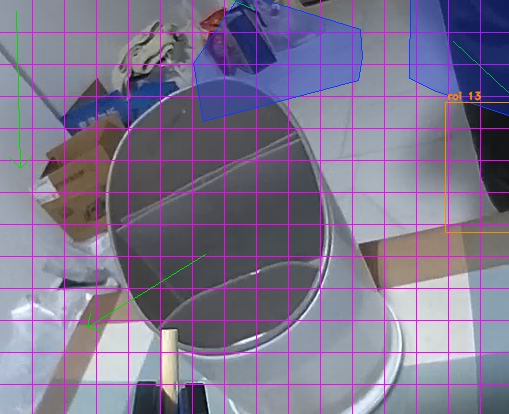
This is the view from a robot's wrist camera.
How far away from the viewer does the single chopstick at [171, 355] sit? 0.12 m.
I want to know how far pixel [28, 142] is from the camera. 1.22 m.
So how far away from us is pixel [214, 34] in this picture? 1.78 m.
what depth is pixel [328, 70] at 1.61 m.
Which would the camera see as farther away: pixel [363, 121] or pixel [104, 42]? Pixel [104, 42].
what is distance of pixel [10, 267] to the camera 1.09 m.
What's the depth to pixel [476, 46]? 0.32 m.
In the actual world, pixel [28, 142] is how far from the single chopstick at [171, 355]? 1.28 m.
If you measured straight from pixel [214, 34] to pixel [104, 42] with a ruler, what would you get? 0.43 m.
